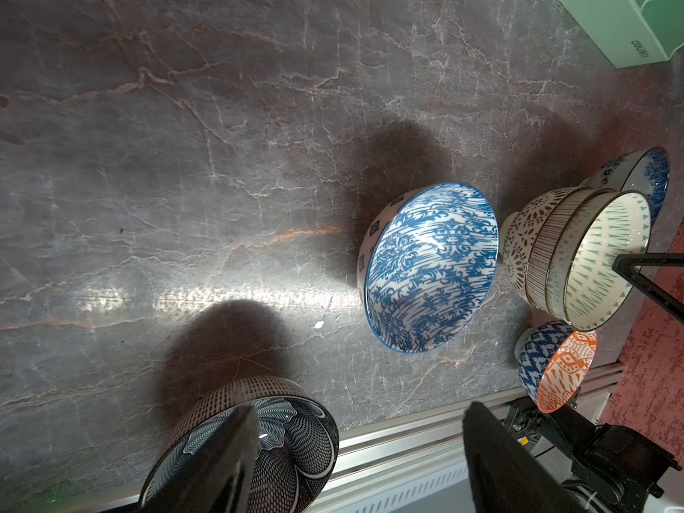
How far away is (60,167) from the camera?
0.484 ft

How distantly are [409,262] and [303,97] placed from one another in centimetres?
14.2

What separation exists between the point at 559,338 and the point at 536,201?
169 millimetres

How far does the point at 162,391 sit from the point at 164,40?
194 millimetres

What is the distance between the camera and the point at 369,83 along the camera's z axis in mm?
194

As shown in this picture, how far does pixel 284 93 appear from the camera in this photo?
0.18 metres

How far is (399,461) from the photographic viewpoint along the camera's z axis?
13.47 inches

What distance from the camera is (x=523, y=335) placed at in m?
0.37

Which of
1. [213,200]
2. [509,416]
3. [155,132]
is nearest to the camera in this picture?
[155,132]

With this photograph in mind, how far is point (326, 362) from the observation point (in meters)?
0.25

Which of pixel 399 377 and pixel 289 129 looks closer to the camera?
pixel 289 129

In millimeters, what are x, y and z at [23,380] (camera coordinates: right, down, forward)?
(-172, 63, 168)

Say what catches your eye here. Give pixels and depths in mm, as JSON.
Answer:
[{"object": "blue-white bowl", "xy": [432, 266], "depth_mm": 247}]

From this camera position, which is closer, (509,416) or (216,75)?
(216,75)

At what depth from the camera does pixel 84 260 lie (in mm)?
162

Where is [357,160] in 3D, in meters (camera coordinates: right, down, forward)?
(0.012, -0.065, 0.207)

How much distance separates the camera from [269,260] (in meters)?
0.20

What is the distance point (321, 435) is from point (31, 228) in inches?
7.84
